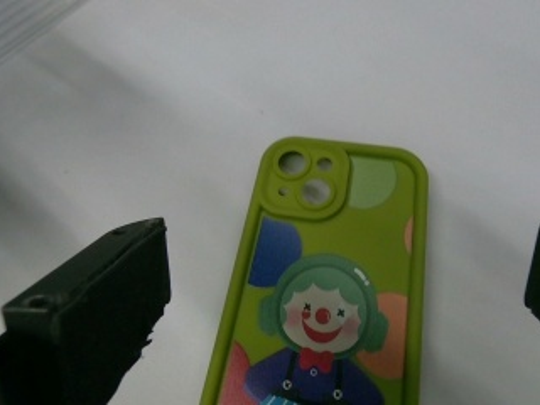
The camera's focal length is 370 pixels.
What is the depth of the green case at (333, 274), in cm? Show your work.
Real span ≈ 7.5 cm
Edges: (234, 270), (423, 278)
Span in pixels = √((423 − 234)² + (278 − 270)²) = 189 px
Distance = focal length × real span ÷ span in pixels = 370 × 7.5 ÷ 189 = 14.7 cm
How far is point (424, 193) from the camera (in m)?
0.16
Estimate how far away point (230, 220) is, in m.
0.17
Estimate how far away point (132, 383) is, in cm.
14.5
